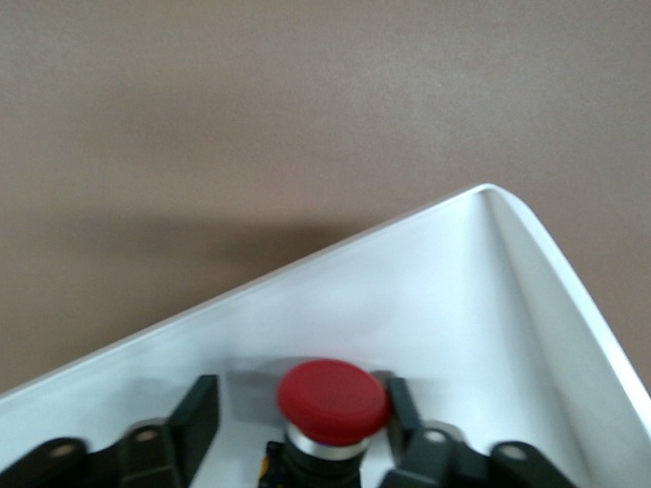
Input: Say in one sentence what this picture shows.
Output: A red-topped button sits between two black gripper fingers, over a white bin or tray on a plain brown surface.
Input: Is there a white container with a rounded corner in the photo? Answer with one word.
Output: Yes
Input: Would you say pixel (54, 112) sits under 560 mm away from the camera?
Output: yes
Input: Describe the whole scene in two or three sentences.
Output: A white container with raised sides and a rounded corner fills the lower part of the view, resting against a plain brownish surface with a soft shadow on it. At the bottom edge, two black gripper fingers are on either side of a round red button with a silver collar and a black base. The image is slightly blurry.
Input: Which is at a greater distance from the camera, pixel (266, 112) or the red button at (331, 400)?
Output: pixel (266, 112)
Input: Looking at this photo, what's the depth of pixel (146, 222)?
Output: 297 mm
